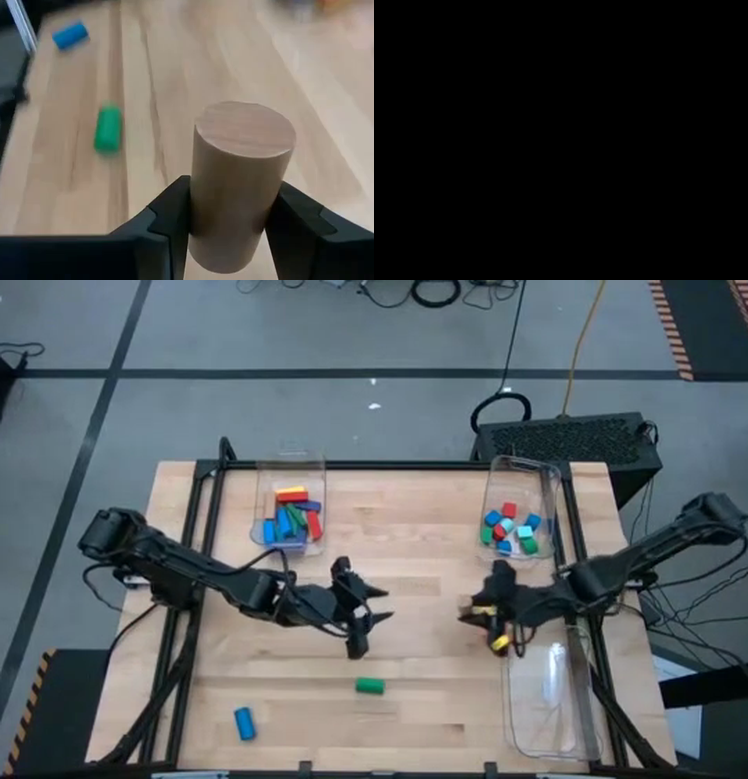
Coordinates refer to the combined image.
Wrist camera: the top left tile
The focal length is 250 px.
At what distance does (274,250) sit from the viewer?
87 millimetres

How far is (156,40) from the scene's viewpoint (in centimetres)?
44.9

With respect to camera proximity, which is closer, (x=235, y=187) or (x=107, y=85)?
(x=235, y=187)

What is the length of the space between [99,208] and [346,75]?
34.1 cm

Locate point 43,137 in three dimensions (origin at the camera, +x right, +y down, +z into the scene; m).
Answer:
(-0.208, -0.004, 0.383)

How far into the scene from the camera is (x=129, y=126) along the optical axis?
1.155 feet

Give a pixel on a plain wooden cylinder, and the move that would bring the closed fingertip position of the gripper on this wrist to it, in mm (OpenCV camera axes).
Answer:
(237, 183), offset (-4, -7, -38)

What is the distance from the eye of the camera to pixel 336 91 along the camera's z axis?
0.298 m

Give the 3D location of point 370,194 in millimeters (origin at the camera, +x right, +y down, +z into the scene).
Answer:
(174, 51, 227)

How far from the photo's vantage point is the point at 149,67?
16.23 inches

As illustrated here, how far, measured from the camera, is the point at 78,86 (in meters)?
0.432

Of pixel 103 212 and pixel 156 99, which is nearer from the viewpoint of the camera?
pixel 103 212

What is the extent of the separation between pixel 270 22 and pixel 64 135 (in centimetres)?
35.9

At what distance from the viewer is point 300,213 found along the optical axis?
0.069 metres

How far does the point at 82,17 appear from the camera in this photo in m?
0.563

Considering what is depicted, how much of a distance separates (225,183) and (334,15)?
1.377ft

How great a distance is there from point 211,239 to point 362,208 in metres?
0.207

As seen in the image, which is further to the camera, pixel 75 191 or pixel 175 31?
pixel 175 31
